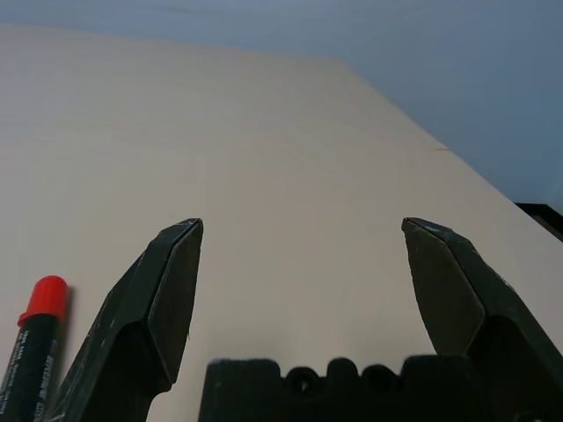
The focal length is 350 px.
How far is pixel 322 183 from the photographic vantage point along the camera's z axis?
0.36 meters

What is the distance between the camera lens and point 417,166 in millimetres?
424

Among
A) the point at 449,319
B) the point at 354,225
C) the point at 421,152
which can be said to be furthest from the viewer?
the point at 421,152

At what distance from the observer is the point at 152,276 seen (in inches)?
3.30

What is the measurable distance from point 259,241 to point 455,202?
22.1 cm

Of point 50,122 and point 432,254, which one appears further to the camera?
point 50,122

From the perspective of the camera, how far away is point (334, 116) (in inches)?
21.18

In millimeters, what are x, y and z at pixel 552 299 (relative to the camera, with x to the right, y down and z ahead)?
(201, 64, 249)

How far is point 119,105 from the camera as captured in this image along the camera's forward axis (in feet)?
1.51

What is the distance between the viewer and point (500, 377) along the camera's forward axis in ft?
0.24

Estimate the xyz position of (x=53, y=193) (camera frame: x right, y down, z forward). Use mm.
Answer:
(-182, -15, 282)

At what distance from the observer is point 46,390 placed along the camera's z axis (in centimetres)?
14.4

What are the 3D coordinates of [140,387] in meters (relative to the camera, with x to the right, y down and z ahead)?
(-0.031, 0.040, 0.078)

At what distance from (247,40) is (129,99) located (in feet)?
1.18

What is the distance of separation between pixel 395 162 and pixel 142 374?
1.314ft

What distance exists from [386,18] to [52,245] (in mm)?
793

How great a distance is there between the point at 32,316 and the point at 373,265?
21.0 cm

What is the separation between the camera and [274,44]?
749 millimetres

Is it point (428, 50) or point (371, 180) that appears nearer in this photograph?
point (371, 180)

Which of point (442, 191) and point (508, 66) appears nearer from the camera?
point (442, 191)

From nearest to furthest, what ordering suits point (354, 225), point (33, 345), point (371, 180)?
point (33, 345) < point (354, 225) < point (371, 180)

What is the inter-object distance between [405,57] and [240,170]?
64.6 cm

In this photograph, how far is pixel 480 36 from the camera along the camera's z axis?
2.617 ft
